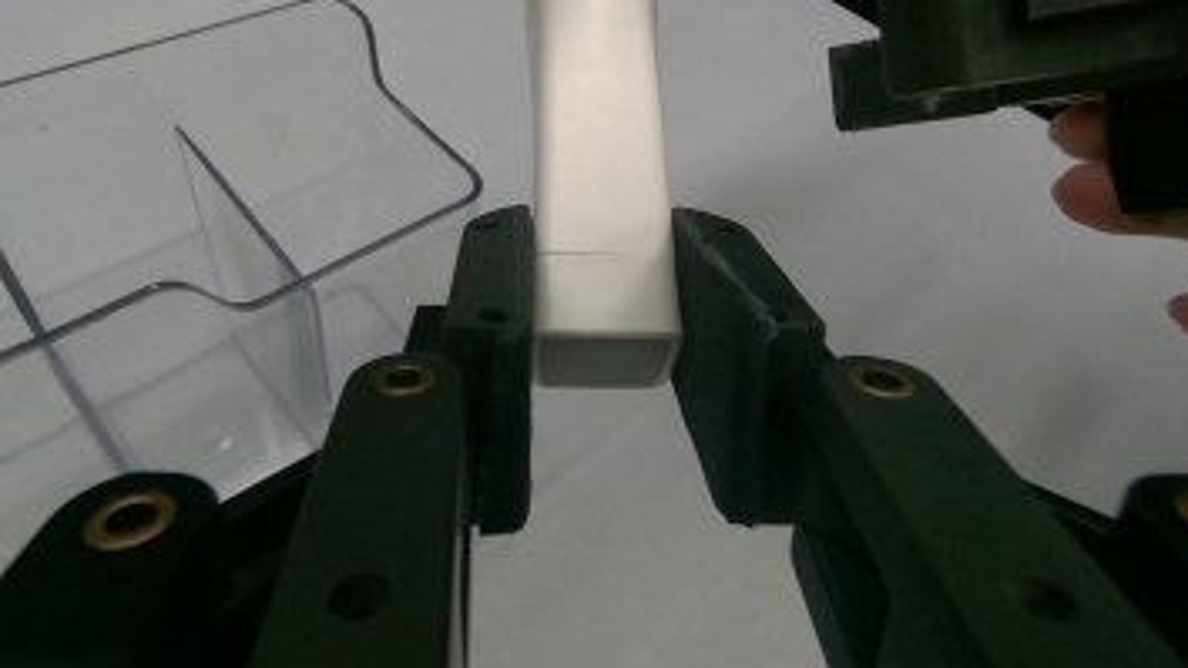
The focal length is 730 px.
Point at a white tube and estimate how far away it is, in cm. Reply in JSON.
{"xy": [605, 290], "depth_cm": 9.1}
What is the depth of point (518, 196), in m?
0.281
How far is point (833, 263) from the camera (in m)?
0.285
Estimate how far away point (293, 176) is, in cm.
19.3
